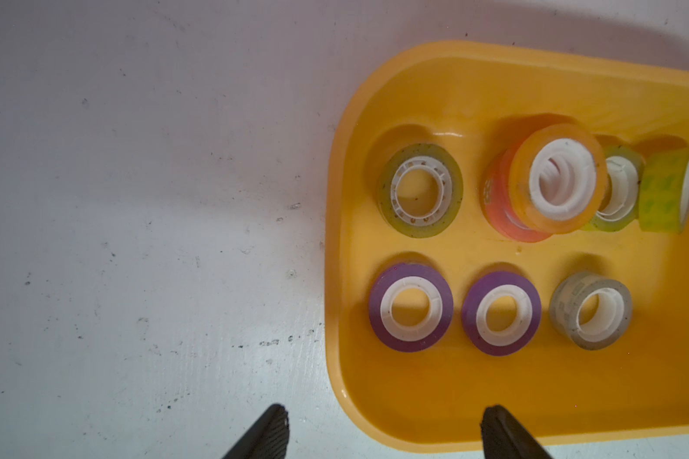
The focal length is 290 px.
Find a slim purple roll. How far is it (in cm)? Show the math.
Position in the image: (401, 271)
Edge pixels: (411, 263), (411, 352)
Span in pixels = 352 − 263 = 89 px
Physical span ≈ 5.4 cm
Depth = focal length × physical span ÷ span in pixels = 290 × 5.4 ÷ 89 = 17.6 cm
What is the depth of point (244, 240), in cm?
17.2
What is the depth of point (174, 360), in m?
0.18
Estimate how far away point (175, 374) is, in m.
0.18
